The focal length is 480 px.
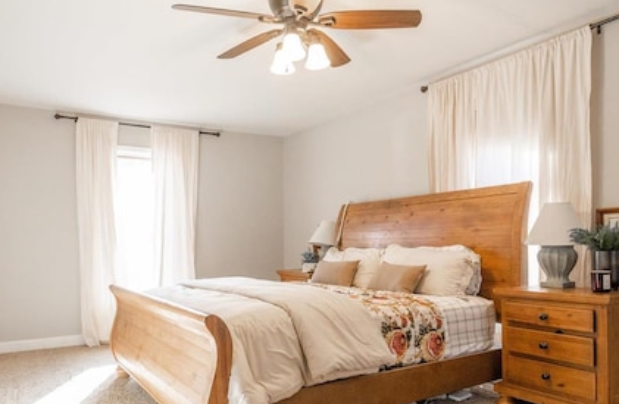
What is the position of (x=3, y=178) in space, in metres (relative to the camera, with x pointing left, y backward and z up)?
(3.11, -4.82, 0.23)

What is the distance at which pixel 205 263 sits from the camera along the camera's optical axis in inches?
235

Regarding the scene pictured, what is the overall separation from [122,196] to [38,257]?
1116 mm

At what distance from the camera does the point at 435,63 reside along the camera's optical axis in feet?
13.4

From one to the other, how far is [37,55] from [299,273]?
3068 millimetres

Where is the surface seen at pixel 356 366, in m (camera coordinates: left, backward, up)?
(-0.25, -2.51, -0.88)

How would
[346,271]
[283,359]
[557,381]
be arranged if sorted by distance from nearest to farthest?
1. [283,359]
2. [557,381]
3. [346,271]

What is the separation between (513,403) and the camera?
10.1 ft

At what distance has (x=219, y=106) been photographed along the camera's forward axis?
517cm

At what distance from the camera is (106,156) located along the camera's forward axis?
5311 mm

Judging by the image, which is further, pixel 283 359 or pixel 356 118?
pixel 356 118

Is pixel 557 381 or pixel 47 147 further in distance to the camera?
pixel 47 147

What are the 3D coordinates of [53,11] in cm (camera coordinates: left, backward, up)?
(157, -301, 116)

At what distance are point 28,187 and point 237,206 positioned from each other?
239 centimetres

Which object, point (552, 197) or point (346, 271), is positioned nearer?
point (552, 197)

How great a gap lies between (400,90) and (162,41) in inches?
90.7

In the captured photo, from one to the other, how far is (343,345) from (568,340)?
52.7 inches

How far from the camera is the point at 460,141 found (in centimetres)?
414

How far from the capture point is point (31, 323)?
4.82m

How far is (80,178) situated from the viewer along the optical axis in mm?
5137

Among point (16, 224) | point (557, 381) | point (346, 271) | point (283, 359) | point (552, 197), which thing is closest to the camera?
point (283, 359)

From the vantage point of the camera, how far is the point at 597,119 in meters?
3.33

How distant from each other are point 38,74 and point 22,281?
7.04 ft
